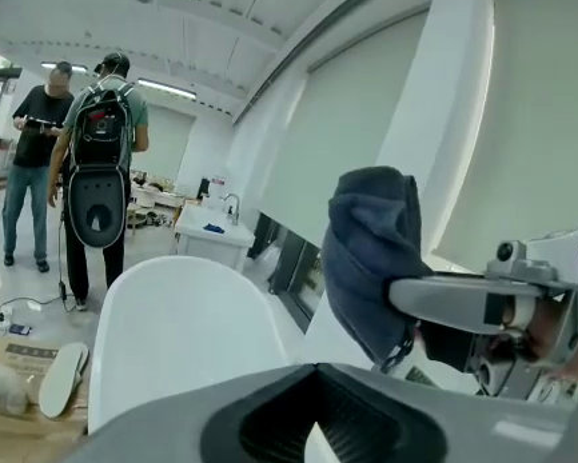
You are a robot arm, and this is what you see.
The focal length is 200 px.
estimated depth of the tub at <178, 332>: 3.0 ft
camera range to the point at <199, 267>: 3.5 ft
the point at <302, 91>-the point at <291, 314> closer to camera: The point at <291, 314>
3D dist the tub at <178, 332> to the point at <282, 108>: 7.2 ft
